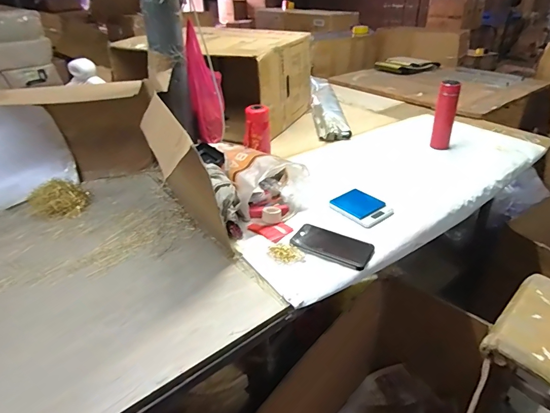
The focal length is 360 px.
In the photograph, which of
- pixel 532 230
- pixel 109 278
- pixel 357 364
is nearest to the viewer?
pixel 109 278

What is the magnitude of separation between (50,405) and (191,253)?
1.058 feet

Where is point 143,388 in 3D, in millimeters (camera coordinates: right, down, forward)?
(-178, 245, 529)

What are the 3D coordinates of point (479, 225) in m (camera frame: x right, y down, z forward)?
(0.878, 0.074, 1.515)

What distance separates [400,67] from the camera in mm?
2116

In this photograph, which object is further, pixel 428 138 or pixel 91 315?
pixel 428 138

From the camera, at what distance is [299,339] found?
122.7cm

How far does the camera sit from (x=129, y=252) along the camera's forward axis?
78.2 cm

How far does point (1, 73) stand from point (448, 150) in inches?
90.29

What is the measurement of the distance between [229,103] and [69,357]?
1.427 metres

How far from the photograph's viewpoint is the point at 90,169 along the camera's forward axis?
108.2cm

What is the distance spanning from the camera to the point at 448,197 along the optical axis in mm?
932

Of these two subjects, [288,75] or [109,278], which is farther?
[288,75]

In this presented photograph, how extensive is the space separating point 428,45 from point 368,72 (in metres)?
0.765

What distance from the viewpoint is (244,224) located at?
83.4cm

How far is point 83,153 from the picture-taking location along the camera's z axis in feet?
3.436

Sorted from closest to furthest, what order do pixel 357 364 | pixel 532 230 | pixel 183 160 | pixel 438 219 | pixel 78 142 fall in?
pixel 183 160 < pixel 438 219 < pixel 78 142 < pixel 357 364 < pixel 532 230

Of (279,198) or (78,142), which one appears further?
(78,142)

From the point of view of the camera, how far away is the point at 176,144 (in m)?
0.643

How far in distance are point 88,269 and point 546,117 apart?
2.496 m

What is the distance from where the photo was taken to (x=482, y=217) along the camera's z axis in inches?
58.61

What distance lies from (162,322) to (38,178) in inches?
26.67

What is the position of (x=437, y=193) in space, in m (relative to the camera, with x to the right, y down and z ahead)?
(0.440, -0.038, 0.956)
